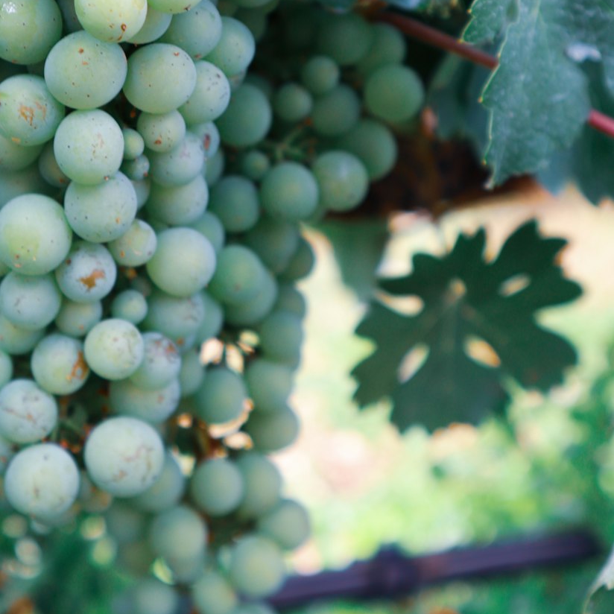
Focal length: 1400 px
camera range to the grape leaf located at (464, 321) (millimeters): 317
